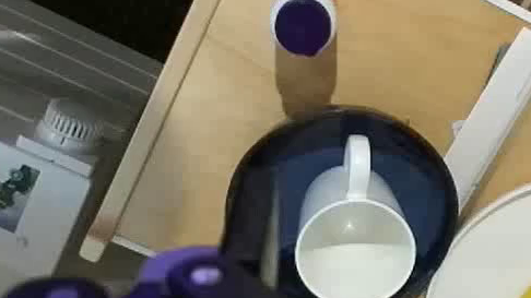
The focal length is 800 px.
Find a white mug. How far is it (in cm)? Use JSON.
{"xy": [354, 249], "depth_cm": 63.8}
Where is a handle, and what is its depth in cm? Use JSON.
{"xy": [360, 147], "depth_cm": 63.4}
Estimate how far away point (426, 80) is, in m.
0.687
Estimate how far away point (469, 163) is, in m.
0.694
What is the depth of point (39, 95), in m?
0.915
